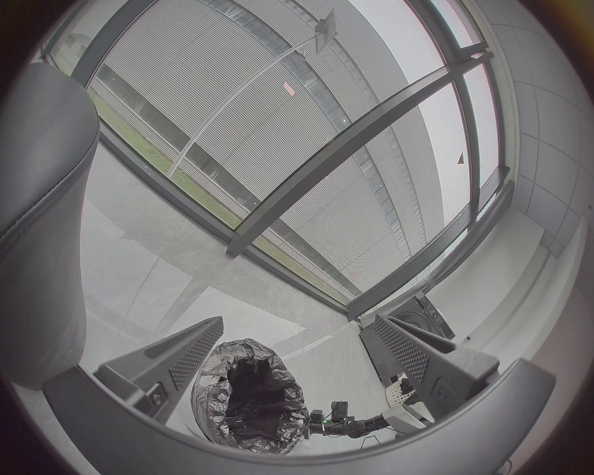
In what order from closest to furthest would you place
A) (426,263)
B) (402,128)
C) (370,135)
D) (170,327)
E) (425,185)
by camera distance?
(170,327), (370,135), (402,128), (425,185), (426,263)

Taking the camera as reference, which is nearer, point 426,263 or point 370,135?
point 370,135

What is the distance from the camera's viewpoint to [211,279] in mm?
632

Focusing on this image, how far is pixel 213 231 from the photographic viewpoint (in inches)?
32.65

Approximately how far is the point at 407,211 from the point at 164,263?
1556mm

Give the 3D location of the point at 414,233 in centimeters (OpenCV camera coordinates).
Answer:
(109.5, -5.0, 130.7)

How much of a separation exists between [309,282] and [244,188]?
3.033 ft

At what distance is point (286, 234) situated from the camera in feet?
3.37

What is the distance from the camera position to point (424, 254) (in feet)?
4.73

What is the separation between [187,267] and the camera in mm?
569

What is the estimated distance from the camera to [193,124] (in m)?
0.57

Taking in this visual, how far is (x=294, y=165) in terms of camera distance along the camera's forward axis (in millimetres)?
795

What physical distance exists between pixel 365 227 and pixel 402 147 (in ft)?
1.99

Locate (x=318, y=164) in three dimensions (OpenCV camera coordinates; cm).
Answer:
(9.4, -33.9, 69.1)

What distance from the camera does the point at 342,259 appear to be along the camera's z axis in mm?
1272

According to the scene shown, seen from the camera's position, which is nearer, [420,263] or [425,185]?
[425,185]

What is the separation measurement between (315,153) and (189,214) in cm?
73.2

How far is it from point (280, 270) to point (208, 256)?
507 mm

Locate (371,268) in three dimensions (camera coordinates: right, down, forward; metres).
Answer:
(0.705, 0.281, 1.437)

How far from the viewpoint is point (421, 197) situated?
1084mm

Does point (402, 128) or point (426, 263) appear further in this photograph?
point (426, 263)

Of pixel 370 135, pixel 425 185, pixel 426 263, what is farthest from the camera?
pixel 426 263

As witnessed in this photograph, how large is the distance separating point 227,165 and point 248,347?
0.79 meters
